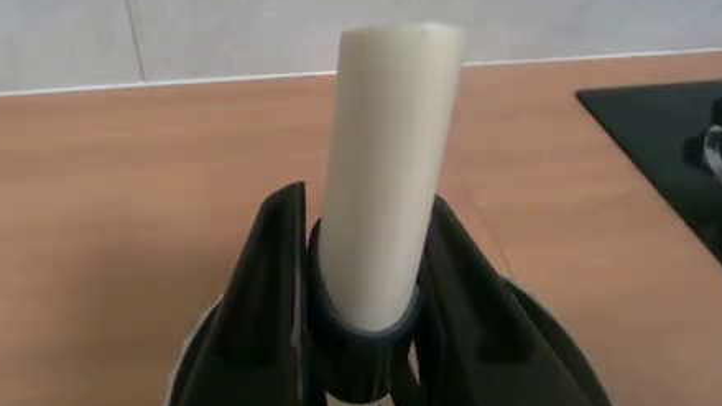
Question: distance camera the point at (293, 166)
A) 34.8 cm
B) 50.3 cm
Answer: B

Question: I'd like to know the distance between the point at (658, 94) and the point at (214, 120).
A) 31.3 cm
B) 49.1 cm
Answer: B

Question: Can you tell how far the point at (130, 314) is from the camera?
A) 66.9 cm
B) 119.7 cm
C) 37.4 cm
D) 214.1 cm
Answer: C

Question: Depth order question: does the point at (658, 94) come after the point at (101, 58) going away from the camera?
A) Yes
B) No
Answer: A

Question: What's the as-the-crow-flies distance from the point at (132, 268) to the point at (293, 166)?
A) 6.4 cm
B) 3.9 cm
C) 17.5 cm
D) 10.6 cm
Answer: C

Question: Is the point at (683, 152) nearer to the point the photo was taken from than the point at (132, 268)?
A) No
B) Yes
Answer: A

